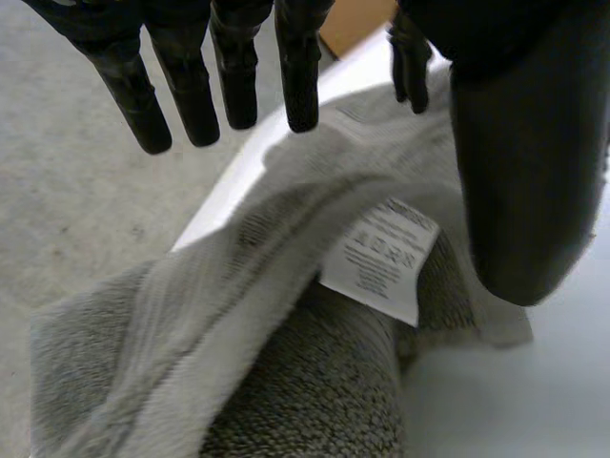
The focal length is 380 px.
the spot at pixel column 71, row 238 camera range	64cm
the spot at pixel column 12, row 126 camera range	62cm
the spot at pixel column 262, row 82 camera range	106cm
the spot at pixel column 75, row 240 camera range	64cm
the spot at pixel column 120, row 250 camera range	69cm
